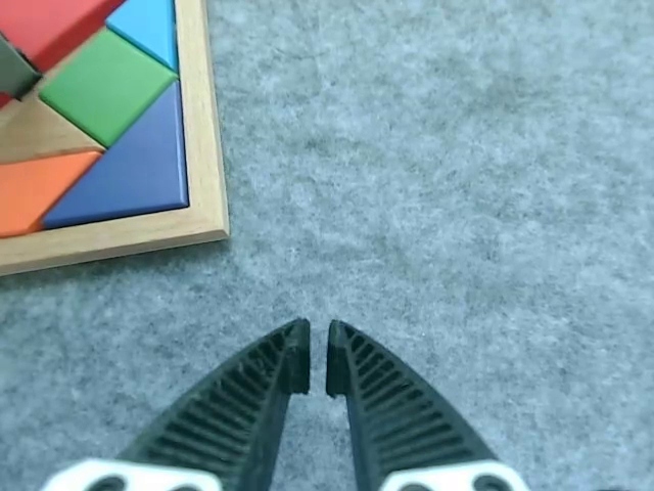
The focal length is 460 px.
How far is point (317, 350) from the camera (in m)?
0.148
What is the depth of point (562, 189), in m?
0.162
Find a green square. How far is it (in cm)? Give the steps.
Position in the image: (112, 81)
Opposite edges: (71, 122), (139, 51)
Size in the image = sqrt((139 - 71)**2 + (122 - 51)**2) = 98 px
Actual size ~ 3.5 cm
Distance = focal length * actual size / size in the image = 460 * 3.5 / 98 = 16.4 cm
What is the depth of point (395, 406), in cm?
9.4
